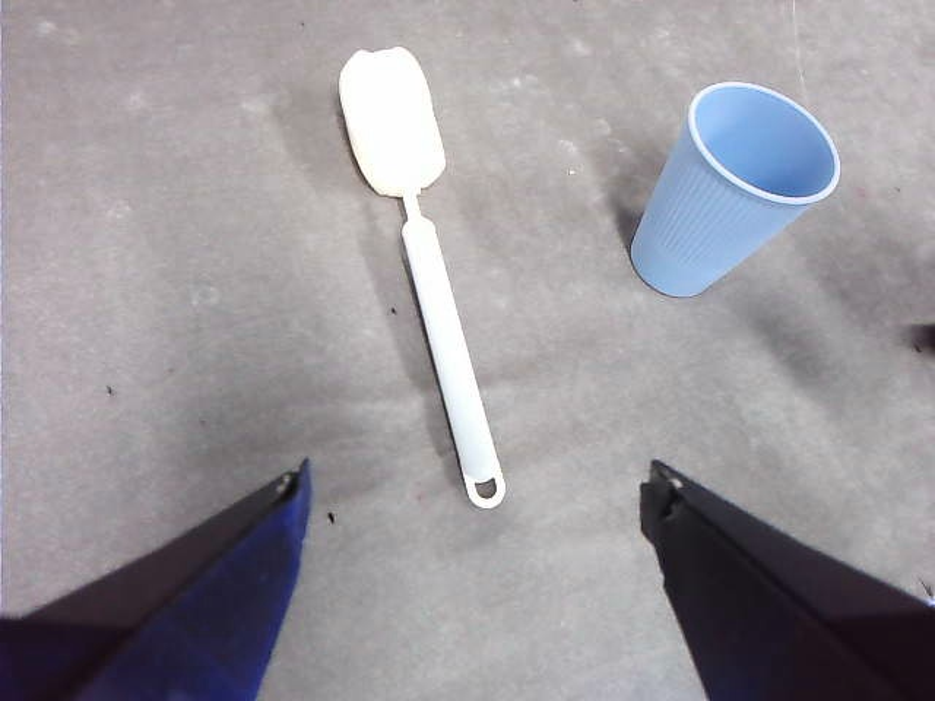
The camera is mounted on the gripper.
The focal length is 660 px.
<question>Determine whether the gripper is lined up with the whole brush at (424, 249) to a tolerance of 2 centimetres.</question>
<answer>no</answer>
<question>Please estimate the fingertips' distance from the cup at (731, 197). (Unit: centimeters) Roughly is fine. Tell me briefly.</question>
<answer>The gap from the gripper tips to the cup at (731, 197) is around 25 centimetres.</answer>
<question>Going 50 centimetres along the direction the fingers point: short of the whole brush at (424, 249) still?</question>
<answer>no</answer>
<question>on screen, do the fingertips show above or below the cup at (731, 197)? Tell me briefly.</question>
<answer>In the 2D image, the fingertips are below the cup at (731, 197).</answer>
